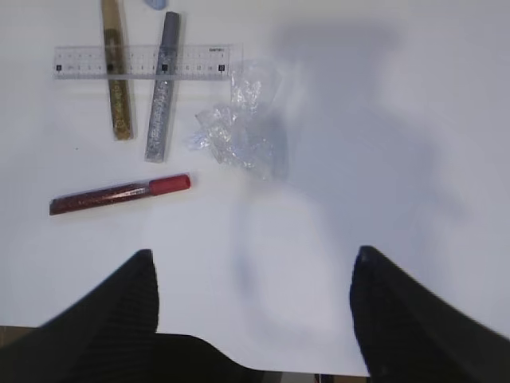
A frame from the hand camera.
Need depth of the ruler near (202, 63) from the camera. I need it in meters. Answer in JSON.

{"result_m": 0.340}

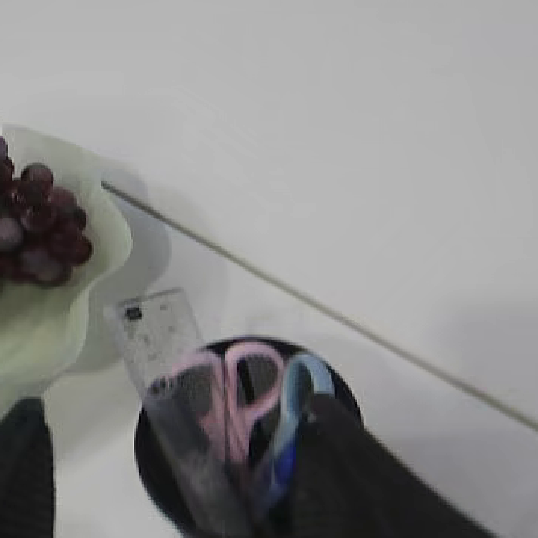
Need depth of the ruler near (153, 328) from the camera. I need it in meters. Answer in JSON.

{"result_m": 0.256}

